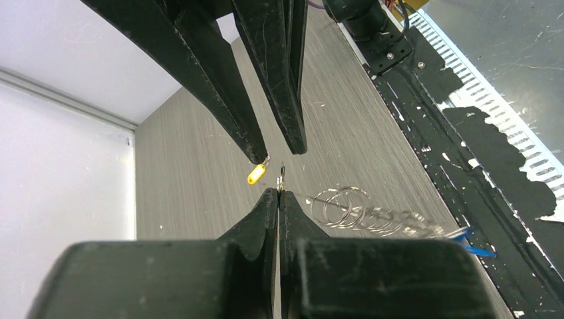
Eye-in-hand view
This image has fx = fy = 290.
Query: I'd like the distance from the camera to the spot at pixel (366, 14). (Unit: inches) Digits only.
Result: 18.5
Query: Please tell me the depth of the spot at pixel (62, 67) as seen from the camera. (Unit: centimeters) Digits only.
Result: 75.1
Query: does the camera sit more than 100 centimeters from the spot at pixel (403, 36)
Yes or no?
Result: no
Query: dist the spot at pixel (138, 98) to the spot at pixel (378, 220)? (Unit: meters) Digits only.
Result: 0.805
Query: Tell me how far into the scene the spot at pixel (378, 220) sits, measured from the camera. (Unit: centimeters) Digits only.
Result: 42.7
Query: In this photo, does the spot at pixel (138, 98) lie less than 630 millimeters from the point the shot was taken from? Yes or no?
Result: no
